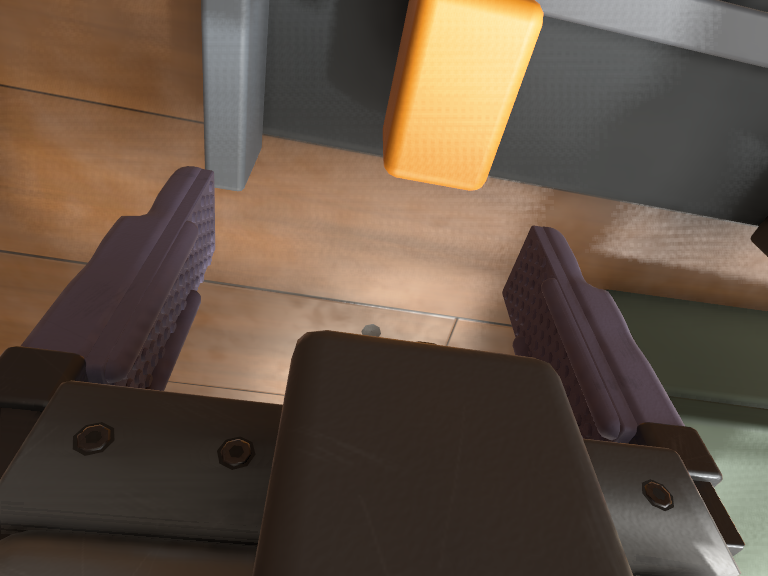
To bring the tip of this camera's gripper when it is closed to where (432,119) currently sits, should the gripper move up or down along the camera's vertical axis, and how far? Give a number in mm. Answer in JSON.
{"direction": "up", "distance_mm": 63}

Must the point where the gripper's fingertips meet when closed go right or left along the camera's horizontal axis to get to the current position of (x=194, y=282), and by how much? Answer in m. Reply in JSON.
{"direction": "left", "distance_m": 0.047}

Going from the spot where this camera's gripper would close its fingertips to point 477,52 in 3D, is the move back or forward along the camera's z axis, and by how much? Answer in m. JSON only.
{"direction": "forward", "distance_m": 0.059}

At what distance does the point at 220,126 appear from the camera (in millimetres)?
258

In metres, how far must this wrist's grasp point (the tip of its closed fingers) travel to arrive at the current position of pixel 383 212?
0.235

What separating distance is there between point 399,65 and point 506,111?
0.057 metres

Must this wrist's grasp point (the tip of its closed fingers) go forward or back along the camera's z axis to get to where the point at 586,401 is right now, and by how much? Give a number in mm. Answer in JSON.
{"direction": "back", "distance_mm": 51}

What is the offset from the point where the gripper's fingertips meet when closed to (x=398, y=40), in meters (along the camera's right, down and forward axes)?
(0.012, -0.125, 0.129)

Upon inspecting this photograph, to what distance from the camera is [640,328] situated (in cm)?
40.3

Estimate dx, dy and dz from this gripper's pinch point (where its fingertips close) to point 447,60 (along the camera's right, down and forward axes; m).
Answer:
(0.032, -0.083, 0.061)

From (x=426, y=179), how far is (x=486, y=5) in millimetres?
81

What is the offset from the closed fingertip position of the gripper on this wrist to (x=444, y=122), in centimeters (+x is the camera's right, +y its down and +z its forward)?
(3.2, -6.1, 7.8)

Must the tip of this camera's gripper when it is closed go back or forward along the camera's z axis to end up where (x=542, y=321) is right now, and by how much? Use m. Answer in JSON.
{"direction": "back", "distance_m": 0.019}

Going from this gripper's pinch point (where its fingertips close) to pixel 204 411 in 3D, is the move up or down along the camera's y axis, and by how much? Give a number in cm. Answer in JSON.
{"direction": "down", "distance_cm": 3.3}

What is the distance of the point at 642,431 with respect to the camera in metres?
0.096

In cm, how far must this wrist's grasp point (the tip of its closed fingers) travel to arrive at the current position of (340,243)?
25.2

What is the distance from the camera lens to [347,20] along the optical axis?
0.280 metres

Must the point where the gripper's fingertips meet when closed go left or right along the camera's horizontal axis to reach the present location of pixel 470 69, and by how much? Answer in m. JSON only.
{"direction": "right", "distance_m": 0.042}

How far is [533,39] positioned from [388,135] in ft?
0.250

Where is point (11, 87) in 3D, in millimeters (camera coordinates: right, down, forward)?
(-242, -130, 327)
